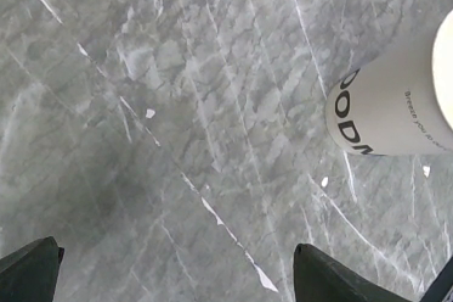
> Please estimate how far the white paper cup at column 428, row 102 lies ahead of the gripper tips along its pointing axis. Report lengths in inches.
5.0 in
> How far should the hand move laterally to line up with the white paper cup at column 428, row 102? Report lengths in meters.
0.135 m to the right
